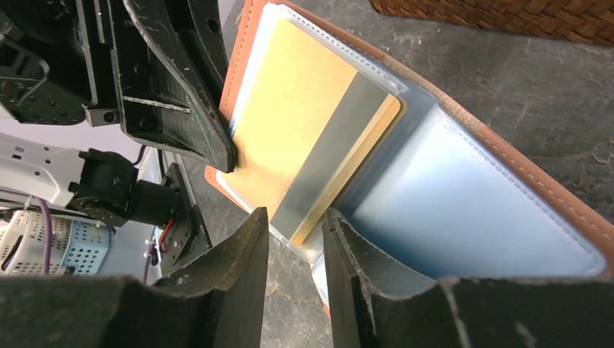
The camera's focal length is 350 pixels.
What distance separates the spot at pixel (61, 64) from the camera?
0.26 metres
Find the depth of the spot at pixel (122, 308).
0.03 metres
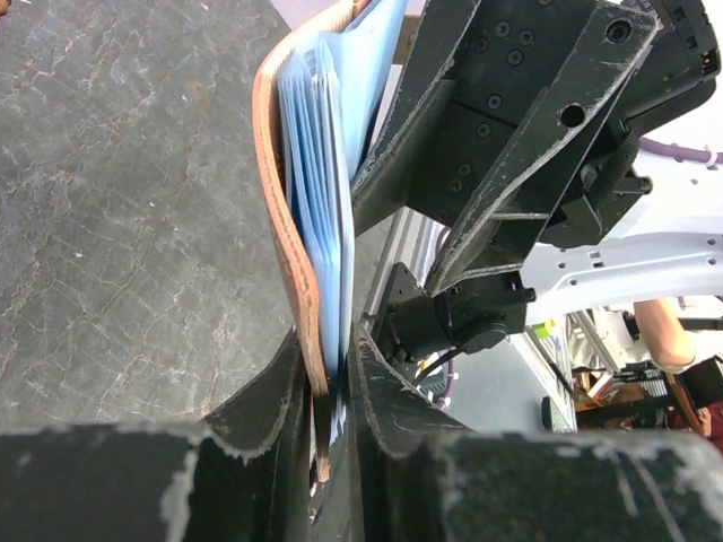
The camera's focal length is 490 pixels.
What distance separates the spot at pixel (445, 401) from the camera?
0.57 metres
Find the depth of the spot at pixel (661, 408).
3.30 metres
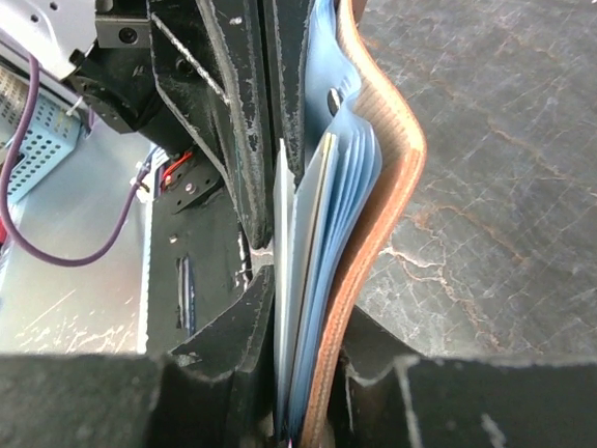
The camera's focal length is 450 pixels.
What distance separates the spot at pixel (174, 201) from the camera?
0.46 metres
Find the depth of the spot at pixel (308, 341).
0.08 metres
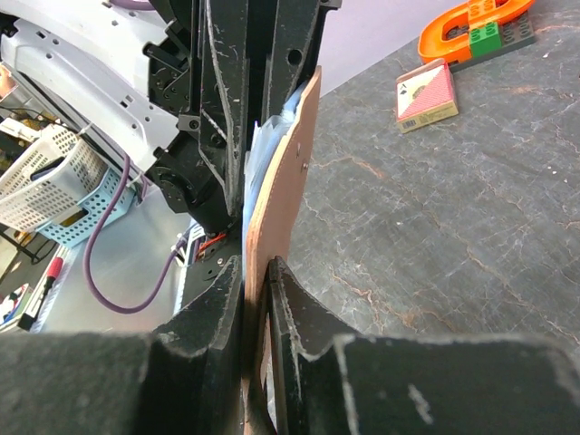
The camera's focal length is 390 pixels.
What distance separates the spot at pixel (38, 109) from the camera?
0.72 metres
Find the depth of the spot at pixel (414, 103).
0.48 metres
